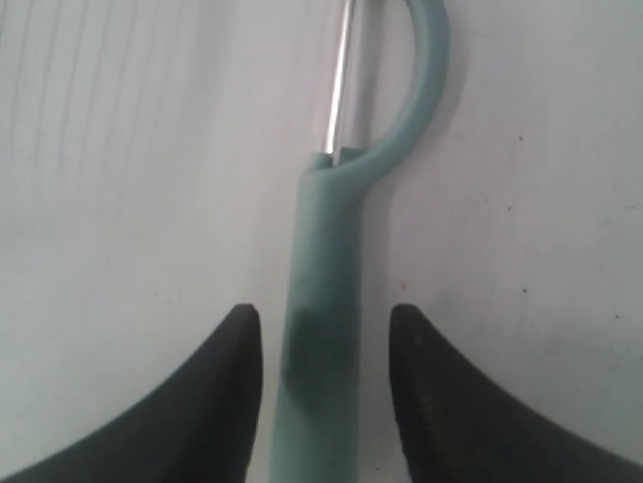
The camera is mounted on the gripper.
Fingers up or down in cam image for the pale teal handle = down
